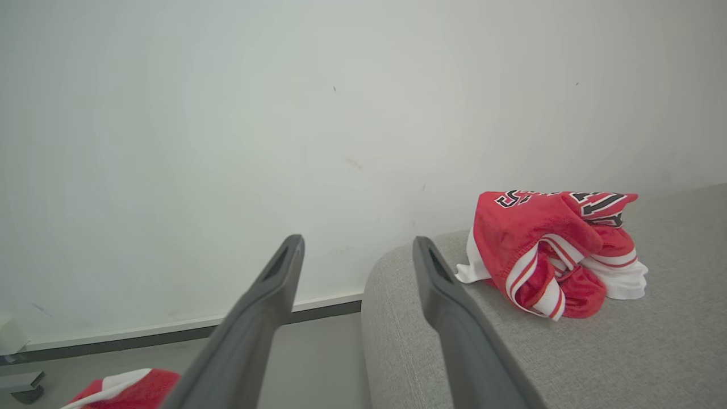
The true width of the clothing @ <551, 250> is 11.0 centimeters.
Seen from the camera, the clothing @ <551, 250> lies at a depth of 25.8 centimeters.
The segment joining the clothing @ <551, 250> and the white skirting board @ <180, 325> has a length of 88.6 centimeters.
